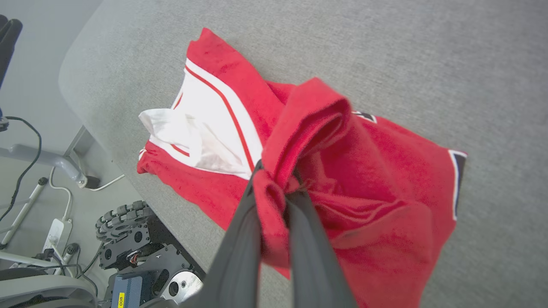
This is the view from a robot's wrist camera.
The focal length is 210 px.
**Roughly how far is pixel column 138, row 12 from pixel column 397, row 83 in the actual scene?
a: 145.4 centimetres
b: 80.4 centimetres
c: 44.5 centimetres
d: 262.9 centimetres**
c

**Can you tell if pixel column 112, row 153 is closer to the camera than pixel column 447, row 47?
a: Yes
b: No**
b

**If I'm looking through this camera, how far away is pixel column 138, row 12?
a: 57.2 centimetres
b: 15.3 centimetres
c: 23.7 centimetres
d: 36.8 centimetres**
d

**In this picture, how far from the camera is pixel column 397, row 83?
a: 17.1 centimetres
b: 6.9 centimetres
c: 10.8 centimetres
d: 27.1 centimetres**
a

